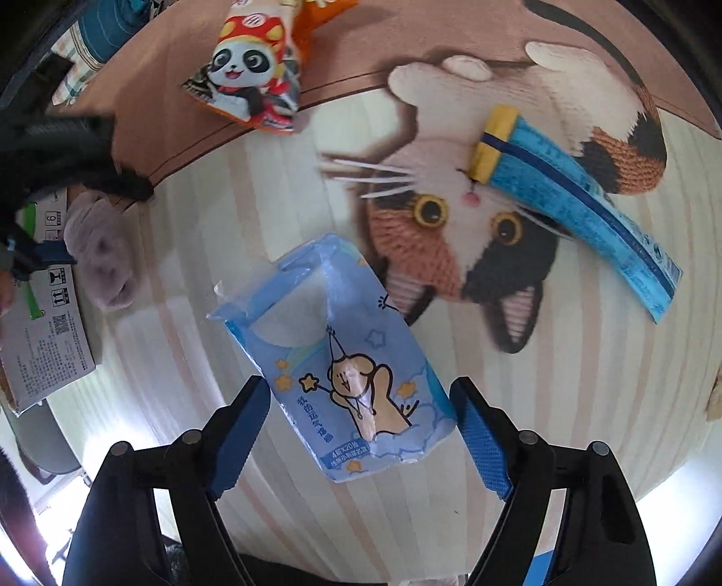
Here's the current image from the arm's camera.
* **measured depth of point (x=185, y=304) (m):** 0.155
* **point (x=473, y=286)–point (x=235, y=191) distance (m):** 0.137
* **point (x=473, y=286) range from camera (m):** 0.131
* **additional distance point (x=235, y=191) beyond point (x=295, y=76) (m):** 0.032
* **point (x=359, y=254) depth estimate (m):** 0.127
